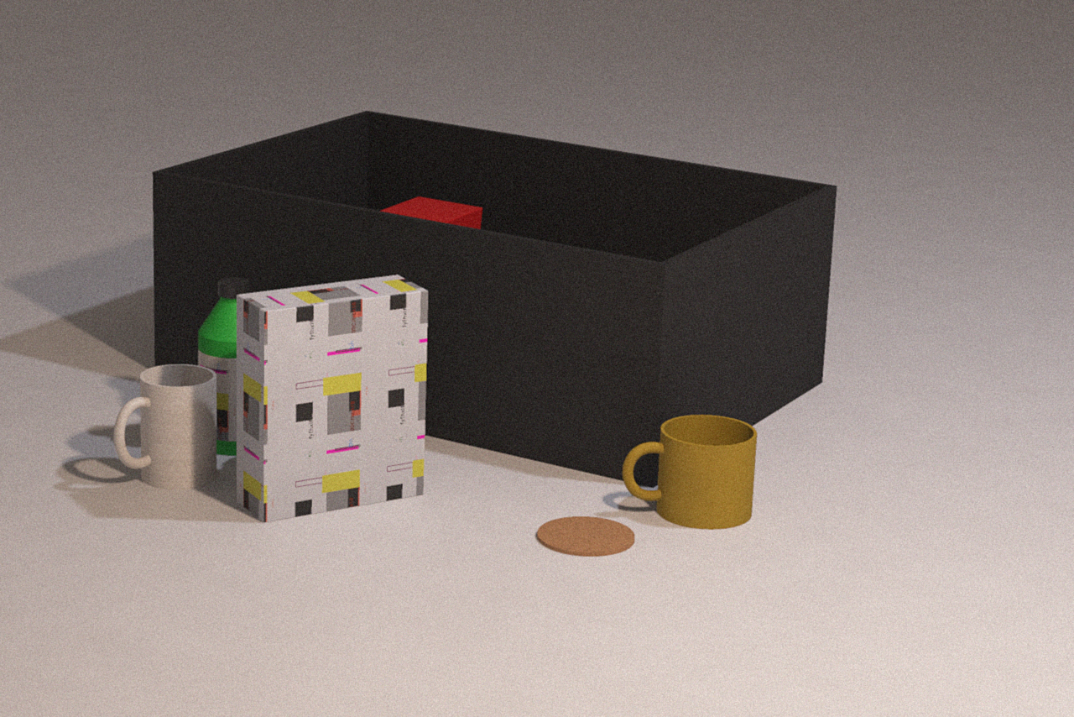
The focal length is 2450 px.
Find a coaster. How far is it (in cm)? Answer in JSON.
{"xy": [586, 536], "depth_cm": 220.5}
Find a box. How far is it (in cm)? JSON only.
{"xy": [331, 396], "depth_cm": 221.7}
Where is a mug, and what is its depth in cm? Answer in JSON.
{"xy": [701, 472], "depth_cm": 222.6}
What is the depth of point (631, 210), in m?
2.730
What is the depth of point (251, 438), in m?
2.217
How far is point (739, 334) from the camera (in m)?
2.453
